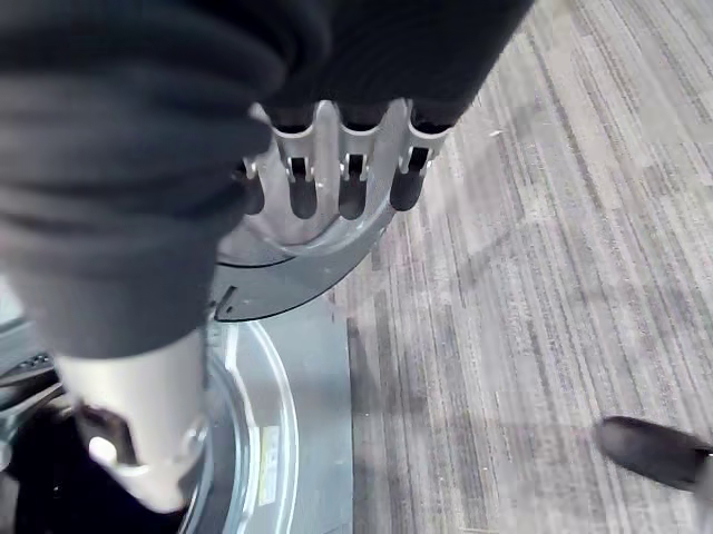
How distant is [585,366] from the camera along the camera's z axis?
0.483 m

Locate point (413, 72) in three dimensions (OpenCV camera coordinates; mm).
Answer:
(13, -43, 71)

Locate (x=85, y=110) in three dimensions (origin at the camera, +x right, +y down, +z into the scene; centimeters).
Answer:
(-3.0, -2.0, 4.0)

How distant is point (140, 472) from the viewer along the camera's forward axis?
3.09 inches

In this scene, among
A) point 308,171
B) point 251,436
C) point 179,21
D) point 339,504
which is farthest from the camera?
point 339,504

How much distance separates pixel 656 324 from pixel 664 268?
0.079 meters

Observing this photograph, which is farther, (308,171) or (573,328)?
(573,328)

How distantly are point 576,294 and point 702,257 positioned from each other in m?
0.153

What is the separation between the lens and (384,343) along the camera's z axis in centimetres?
63.8

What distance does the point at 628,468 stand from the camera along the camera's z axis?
0.433 meters

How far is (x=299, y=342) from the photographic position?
0.517 meters

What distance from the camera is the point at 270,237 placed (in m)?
0.331

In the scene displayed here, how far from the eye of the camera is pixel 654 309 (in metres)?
0.467

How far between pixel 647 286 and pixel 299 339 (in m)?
0.491

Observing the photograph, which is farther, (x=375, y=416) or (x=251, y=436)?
(x=375, y=416)

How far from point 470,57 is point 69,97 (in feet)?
0.225

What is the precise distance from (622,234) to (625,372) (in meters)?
0.199

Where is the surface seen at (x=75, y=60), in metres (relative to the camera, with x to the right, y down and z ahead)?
(-0.030, -0.025, 0.038)

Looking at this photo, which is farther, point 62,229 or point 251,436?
point 251,436

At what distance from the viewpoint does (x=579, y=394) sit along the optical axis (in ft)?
1.565

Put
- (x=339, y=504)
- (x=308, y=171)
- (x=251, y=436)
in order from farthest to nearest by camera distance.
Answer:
(x=339, y=504) > (x=251, y=436) > (x=308, y=171)

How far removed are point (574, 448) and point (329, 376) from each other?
35.8cm

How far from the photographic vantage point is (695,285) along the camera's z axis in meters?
0.454
